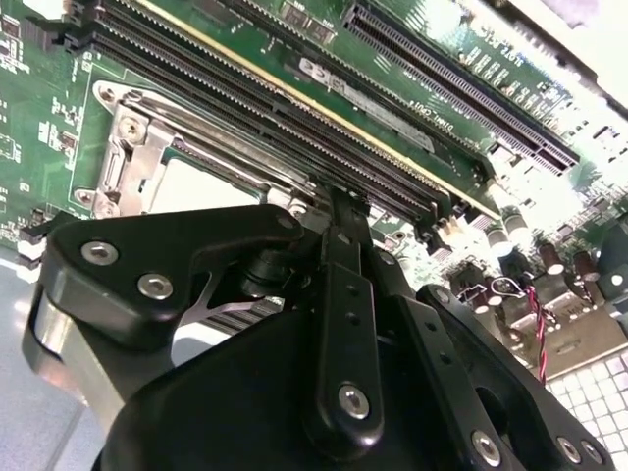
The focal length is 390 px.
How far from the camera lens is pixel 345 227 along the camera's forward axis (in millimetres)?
134

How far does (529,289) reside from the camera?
0.156 metres

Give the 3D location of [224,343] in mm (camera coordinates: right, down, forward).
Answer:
(-17, 21, 73)

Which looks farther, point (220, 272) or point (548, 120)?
point (548, 120)

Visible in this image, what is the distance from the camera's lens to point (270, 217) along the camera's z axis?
0.368 feet

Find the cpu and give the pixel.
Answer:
[191, 187]

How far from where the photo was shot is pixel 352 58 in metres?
0.122

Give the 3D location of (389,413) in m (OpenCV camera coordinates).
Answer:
(0.014, 0.034, 0.073)

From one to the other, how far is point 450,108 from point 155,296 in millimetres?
109

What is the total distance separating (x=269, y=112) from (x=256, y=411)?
0.100m

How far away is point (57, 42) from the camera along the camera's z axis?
0.111m

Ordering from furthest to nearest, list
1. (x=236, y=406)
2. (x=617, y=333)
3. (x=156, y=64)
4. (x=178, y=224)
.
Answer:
1. (x=617, y=333)
2. (x=156, y=64)
3. (x=178, y=224)
4. (x=236, y=406)

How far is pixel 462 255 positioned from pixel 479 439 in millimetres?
117

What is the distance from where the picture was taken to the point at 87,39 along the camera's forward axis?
0.116 metres

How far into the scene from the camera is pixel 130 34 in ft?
0.389

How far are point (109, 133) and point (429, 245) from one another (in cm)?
13.1

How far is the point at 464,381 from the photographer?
7.9 centimetres

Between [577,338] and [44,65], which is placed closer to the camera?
[44,65]
